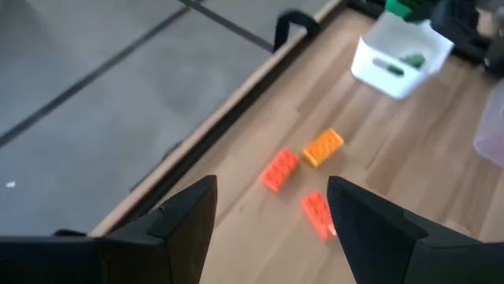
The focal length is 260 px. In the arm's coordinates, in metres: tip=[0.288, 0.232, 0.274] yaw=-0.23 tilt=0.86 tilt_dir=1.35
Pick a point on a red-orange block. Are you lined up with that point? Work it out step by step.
Red-orange block: at (313, 204)
Going straight down, the gripper lands at: (265, 256)
Gap right in the image ≈ 0.072 m
Gap up in the image ≈ 0.068 m
Image right, in the arm's axes = (cos(yaw), sin(yaw)) = (cos(-0.23), sin(-0.23)) = (0.974, -0.228)
Image up, in the arm's axes = (-sin(yaw), cos(yaw)) = (0.228, 0.974)
Move = gap right × image right + gap up × image up = 0.072 × (0.974, -0.228) + 0.068 × (0.228, 0.974) = (0.086, 0.050) m
Goal = tip + move = (0.288, 0.232) + (0.086, 0.050) = (0.374, 0.282) m
Length of the move = √(0.086² + 0.050²) = 0.099 m
Lined up (within 0.02 m)? 0.099 ≥ 0.02, so no
